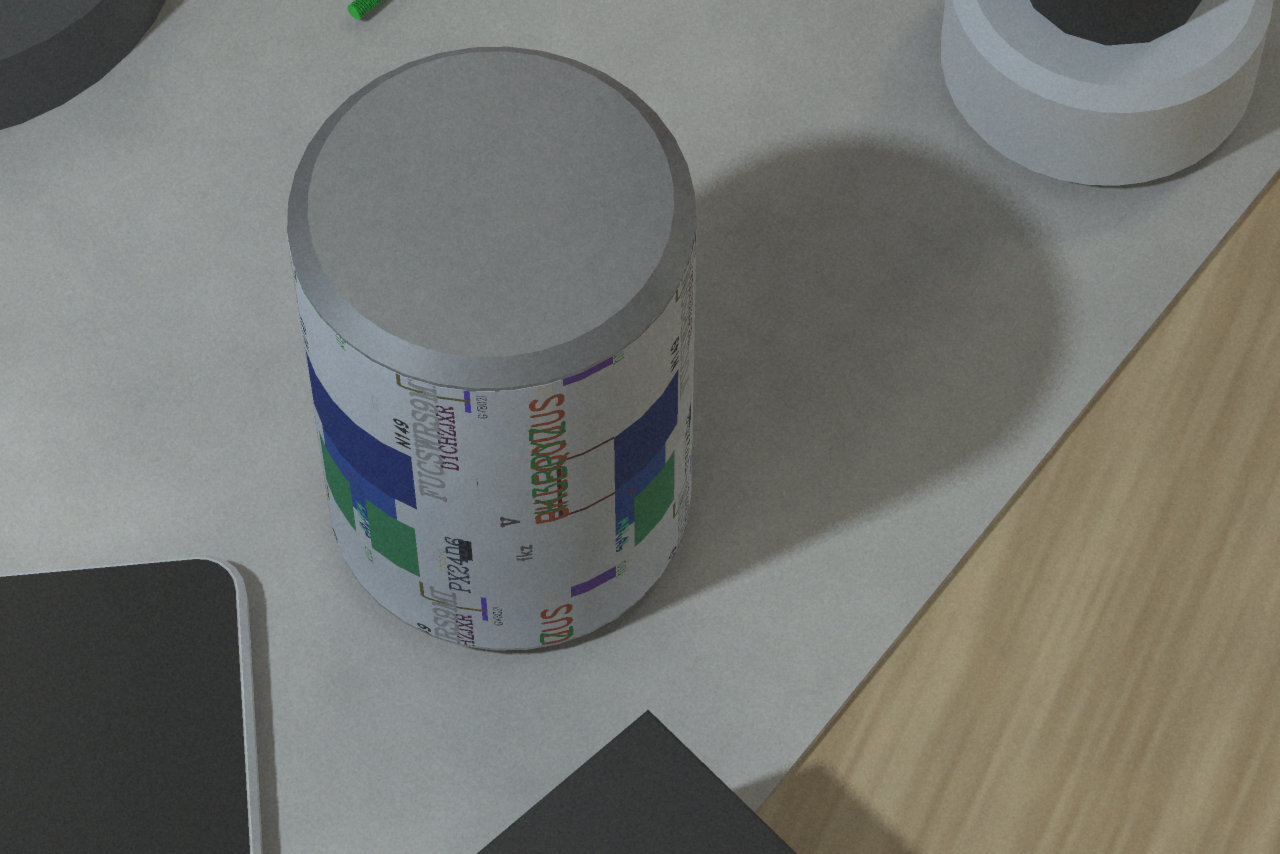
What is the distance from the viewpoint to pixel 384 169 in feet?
2.218

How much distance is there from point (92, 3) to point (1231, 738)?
28.6 centimetres

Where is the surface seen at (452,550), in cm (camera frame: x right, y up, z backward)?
(-3.6, -2.3, -71.1)

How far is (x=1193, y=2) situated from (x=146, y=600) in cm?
24.9

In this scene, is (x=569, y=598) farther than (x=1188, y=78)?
No

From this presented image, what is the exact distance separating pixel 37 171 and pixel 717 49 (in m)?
0.151

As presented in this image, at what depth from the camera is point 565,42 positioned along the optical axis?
826mm

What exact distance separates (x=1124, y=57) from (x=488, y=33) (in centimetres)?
14.3

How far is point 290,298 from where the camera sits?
0.792 m

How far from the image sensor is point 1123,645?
753 mm

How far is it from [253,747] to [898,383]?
0.512 ft

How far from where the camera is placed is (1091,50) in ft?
2.564

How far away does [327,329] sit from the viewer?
667mm

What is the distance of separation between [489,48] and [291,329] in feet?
0.383

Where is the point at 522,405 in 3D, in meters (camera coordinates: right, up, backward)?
(-0.021, 0.004, -0.664)

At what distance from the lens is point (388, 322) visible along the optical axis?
0.660 meters

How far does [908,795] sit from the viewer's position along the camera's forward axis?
2.417 feet

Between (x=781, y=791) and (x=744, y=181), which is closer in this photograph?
(x=781, y=791)

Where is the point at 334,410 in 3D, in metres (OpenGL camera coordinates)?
(-0.057, 0.003, -0.694)

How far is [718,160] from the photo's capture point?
810mm
